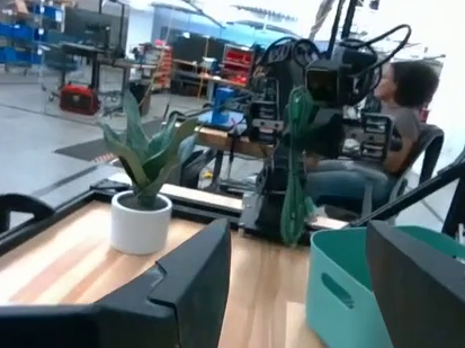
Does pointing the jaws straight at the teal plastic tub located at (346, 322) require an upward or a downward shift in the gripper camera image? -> Down.
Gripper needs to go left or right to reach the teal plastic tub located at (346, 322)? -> Right.
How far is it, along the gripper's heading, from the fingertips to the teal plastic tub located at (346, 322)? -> 24.6 cm.
